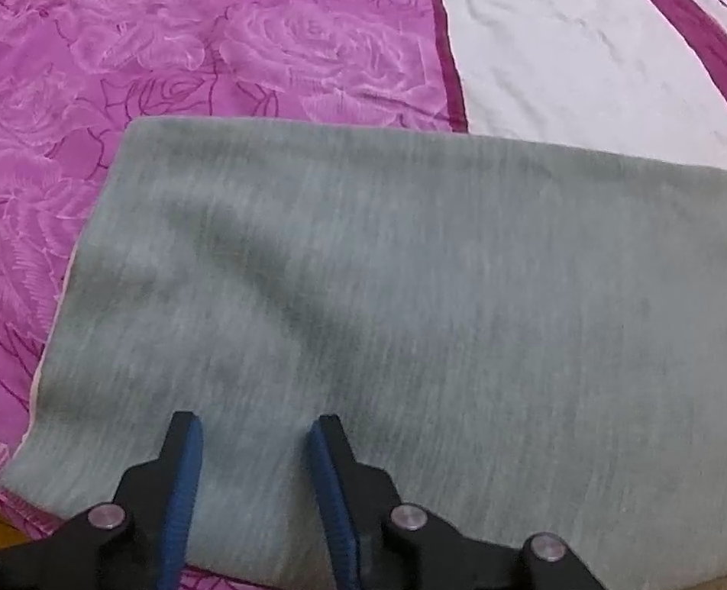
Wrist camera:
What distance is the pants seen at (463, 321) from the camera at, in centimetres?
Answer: I'd estimate 13.7 cm.
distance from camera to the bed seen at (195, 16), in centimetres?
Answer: It's 21.4 cm away.
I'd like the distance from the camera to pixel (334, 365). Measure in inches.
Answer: Maybe 4.9 in.
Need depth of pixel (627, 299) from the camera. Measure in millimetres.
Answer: Estimated at 149 mm.
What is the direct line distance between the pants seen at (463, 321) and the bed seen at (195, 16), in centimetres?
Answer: Roughly 21.4 cm in a straight line.
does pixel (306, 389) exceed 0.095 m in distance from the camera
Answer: yep
